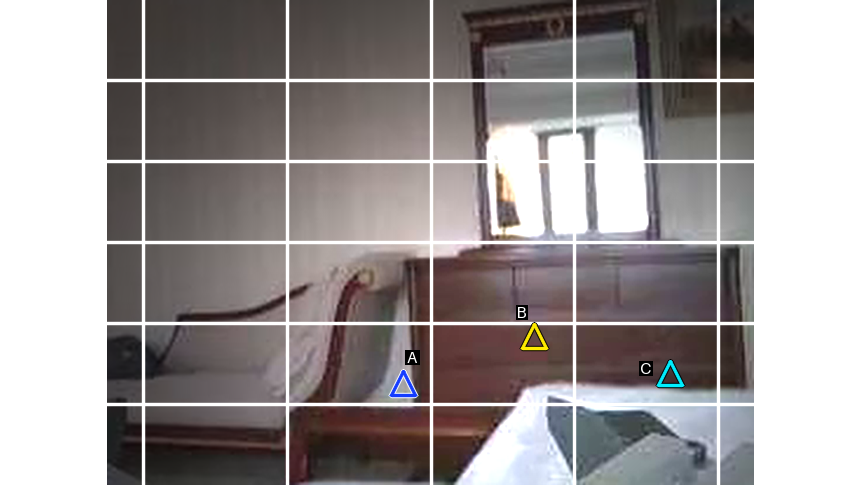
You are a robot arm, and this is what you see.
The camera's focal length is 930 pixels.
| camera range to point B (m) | 3.47 |
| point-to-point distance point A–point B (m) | 0.61 |
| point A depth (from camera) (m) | 3.76 |
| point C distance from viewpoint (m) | 3.37 |
